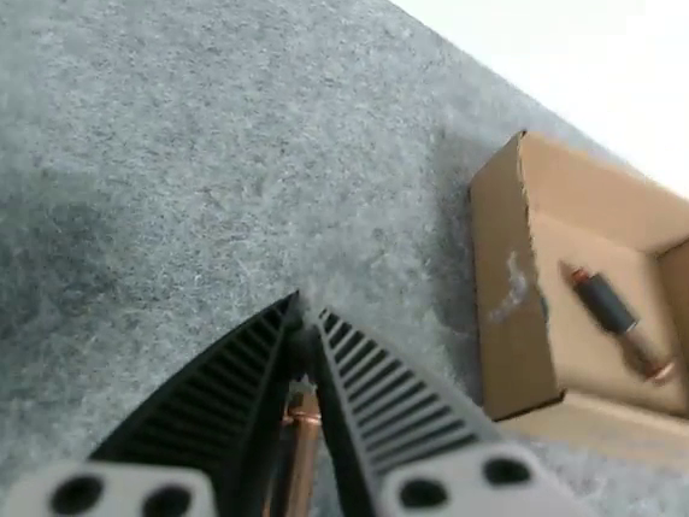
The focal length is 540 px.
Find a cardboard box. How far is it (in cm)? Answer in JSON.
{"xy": [501, 287], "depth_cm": 26.5}
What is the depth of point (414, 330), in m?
0.259
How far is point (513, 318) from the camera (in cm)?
25.1
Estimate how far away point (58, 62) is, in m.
0.258
